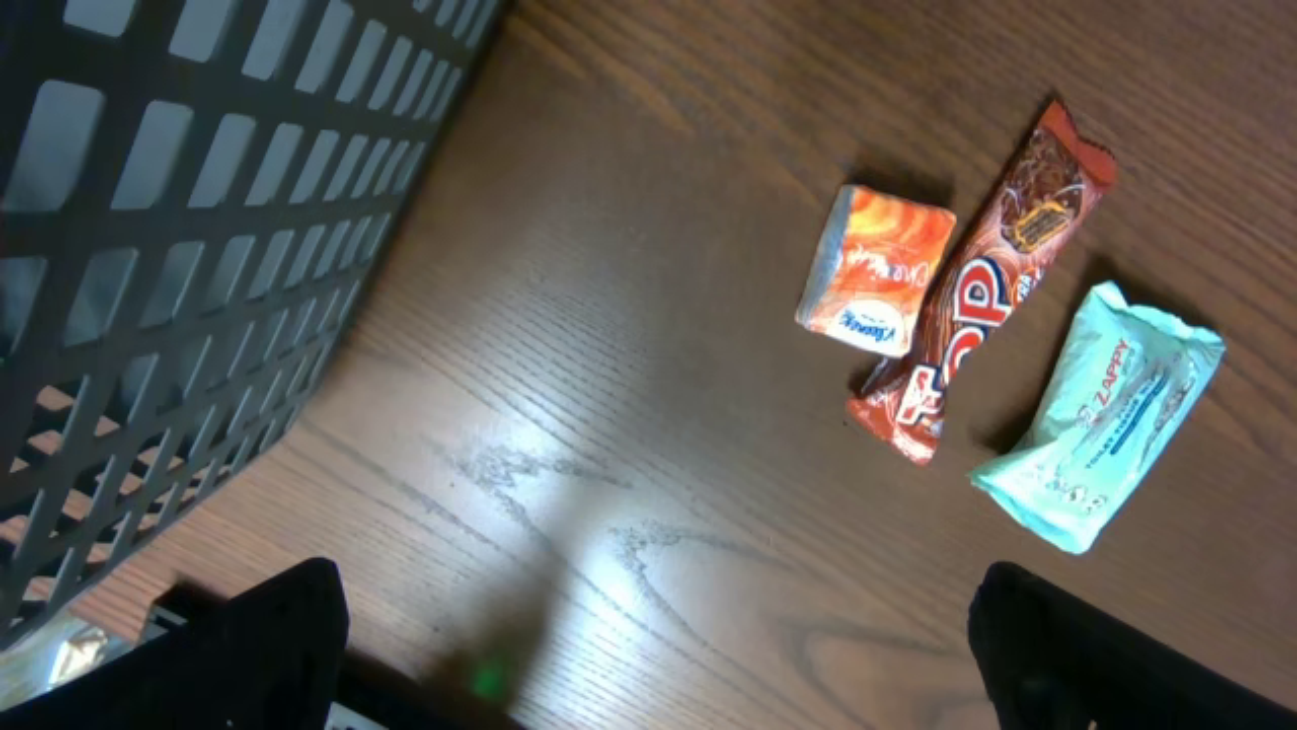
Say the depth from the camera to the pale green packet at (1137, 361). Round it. Approximately 31 centimeters.
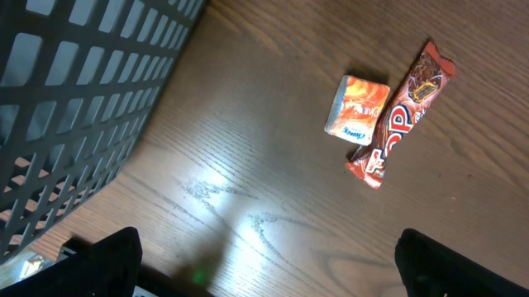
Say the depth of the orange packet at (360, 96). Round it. Approximately 31 centimeters.
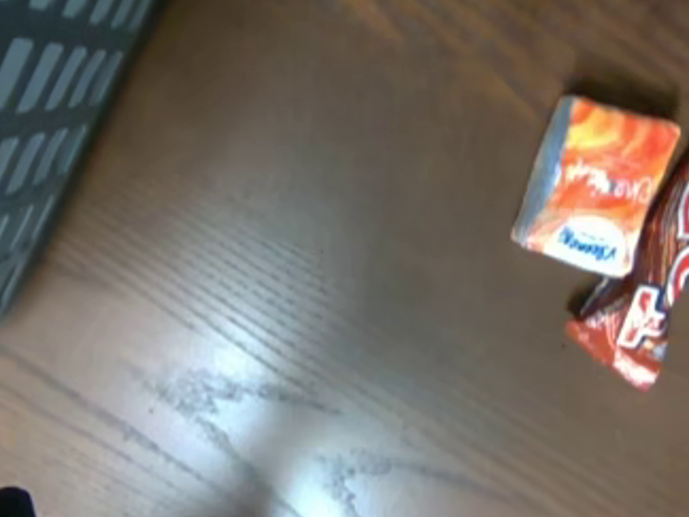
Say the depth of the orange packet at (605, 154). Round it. Approximately 31 centimeters.
